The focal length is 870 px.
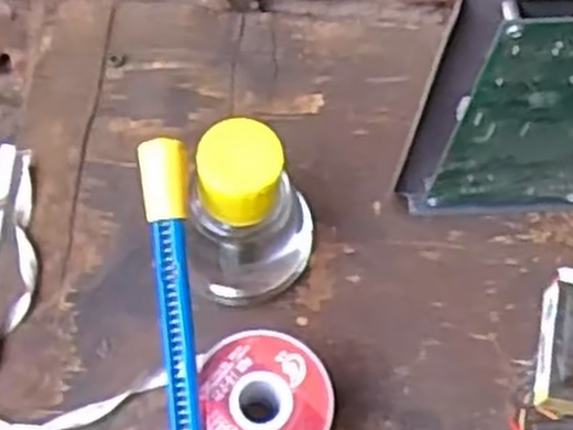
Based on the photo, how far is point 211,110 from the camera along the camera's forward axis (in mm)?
515

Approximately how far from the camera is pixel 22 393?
444mm

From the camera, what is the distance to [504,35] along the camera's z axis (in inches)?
13.10

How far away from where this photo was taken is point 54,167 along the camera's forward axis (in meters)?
0.49

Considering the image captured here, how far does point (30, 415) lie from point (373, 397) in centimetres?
17.8

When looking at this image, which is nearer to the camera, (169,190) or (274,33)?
(169,190)

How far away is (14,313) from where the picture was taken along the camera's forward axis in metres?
0.45

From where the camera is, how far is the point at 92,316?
461 mm

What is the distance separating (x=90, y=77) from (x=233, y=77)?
0.279 feet

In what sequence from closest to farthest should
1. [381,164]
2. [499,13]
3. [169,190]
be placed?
[499,13]
[169,190]
[381,164]

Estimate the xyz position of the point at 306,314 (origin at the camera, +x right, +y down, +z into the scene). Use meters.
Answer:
(0.011, 0.054, 0.472)

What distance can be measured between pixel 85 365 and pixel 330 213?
159 millimetres

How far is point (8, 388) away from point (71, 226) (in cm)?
9.3

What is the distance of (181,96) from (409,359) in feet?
0.66

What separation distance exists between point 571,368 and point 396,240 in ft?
0.61

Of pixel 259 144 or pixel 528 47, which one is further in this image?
pixel 259 144

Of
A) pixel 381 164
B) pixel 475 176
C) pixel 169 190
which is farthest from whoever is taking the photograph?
pixel 381 164

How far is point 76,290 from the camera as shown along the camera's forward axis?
1.527 ft

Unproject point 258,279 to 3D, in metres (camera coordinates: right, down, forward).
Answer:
(-0.015, 0.034, 0.464)

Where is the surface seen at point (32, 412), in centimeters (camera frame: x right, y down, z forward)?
(-13.1, 10.2, 44.5)

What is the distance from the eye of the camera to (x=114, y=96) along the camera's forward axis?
0.51m

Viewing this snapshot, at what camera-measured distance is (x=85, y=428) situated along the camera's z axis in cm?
44.4

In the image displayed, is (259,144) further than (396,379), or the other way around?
(396,379)
